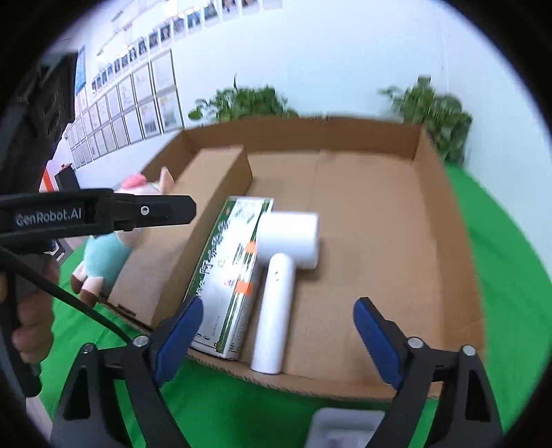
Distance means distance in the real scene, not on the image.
Input: Estimate the distance that separates the spot at pixel (x=408, y=342) and the spot at pixel (x=163, y=209).
Output: 0.162 m
Input: Where in the image can you see a carton?
Output: (x=227, y=272)
